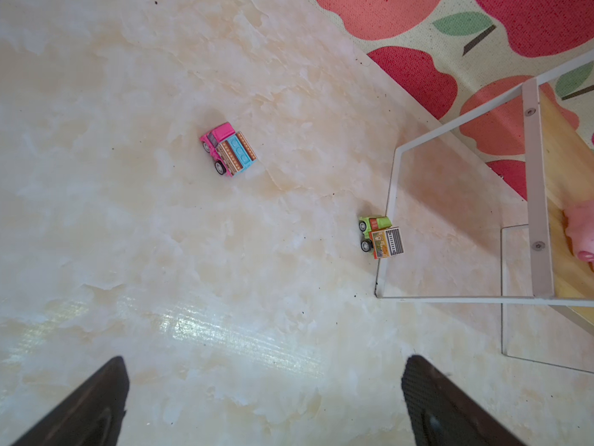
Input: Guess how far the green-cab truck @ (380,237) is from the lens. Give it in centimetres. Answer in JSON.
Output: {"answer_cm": 33.8}
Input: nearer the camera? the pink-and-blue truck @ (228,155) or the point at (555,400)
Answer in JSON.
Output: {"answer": "pink-and-blue truck @ (228,155)"}
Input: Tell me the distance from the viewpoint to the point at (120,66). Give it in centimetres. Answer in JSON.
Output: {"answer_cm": 22.8}
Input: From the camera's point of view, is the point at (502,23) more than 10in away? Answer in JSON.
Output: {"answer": true}
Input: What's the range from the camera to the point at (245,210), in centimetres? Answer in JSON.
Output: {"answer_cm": 27.7}
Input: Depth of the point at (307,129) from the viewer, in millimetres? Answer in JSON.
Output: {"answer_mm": 340}
